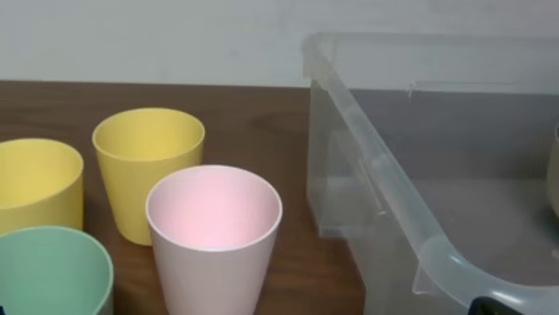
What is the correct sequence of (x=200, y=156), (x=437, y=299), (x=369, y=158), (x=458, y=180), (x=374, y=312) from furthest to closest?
(x=458, y=180) > (x=200, y=156) > (x=374, y=312) > (x=369, y=158) > (x=437, y=299)

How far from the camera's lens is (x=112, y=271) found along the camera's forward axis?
0.21 m

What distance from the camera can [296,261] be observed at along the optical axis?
1.151ft

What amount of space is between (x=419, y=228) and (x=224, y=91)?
437 mm

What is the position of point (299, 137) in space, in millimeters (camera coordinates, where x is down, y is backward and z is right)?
(-21, -506, 19)

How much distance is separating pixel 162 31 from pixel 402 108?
11.81 inches

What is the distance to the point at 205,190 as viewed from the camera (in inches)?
11.67

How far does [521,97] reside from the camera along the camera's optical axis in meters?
0.41

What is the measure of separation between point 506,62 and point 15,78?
53.4 centimetres

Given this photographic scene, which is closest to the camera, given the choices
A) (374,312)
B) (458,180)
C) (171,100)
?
(374,312)

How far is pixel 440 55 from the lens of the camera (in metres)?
0.39

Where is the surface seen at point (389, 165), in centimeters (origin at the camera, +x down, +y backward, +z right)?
(0.4, -21.9, 4.8)

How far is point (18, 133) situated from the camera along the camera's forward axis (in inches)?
18.14

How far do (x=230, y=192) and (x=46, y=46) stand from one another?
38.5 centimetres

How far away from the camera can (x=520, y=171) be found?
0.45m

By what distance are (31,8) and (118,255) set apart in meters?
0.35

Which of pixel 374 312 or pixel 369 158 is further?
pixel 374 312

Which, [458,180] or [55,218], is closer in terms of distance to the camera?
[55,218]

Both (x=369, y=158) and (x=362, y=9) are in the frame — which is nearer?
(x=369, y=158)

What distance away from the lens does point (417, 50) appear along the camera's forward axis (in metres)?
0.38

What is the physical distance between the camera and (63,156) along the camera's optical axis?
0.30 metres

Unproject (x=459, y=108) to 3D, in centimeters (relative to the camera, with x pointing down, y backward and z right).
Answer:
(-4.1, -41.2, 14.7)

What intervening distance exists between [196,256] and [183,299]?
4.2 centimetres
